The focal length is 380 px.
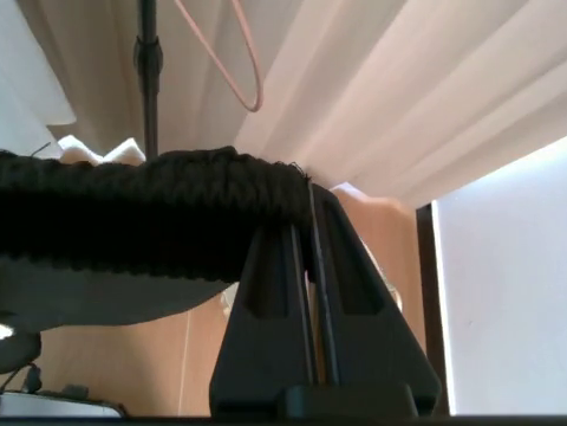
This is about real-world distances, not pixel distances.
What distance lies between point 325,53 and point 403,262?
0.962 m

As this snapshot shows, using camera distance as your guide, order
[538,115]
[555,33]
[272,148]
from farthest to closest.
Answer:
1. [272,148]
2. [538,115]
3. [555,33]

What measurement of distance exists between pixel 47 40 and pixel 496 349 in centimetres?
133.6

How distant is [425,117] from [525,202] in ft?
1.407

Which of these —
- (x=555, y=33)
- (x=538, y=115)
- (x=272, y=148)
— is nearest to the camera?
(x=555, y=33)

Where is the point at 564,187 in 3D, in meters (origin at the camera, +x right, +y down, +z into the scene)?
(0.710, -0.064, 0.997)

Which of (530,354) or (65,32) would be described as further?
(530,354)

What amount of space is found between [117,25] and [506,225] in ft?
3.744

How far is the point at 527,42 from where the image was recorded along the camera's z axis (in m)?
0.670

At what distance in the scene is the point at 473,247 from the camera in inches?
49.46

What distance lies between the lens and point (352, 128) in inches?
38.62

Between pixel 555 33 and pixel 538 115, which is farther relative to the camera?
pixel 538 115

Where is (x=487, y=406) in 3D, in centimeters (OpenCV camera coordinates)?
(59.0, 56.1, 113.3)

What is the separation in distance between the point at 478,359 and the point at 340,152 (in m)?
0.753

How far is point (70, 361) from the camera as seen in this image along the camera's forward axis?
3.375 feet

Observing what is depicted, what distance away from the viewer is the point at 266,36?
0.698 m

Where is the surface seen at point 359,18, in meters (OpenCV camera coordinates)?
(0.125, -0.322, 0.640)

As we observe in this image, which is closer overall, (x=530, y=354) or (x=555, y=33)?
(x=555, y=33)

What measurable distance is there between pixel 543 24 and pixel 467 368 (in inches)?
39.11

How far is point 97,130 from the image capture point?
1059mm

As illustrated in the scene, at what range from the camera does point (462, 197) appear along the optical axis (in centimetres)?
133.6

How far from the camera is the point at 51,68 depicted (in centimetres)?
71.8

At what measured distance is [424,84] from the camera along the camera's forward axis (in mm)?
793
